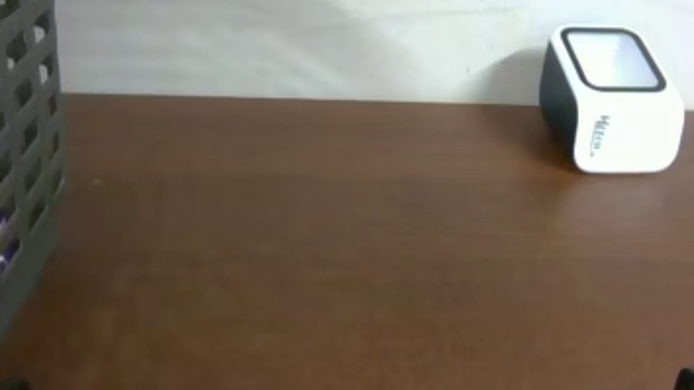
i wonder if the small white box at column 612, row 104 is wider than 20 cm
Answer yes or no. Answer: no
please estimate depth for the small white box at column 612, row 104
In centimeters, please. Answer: 49.7 cm
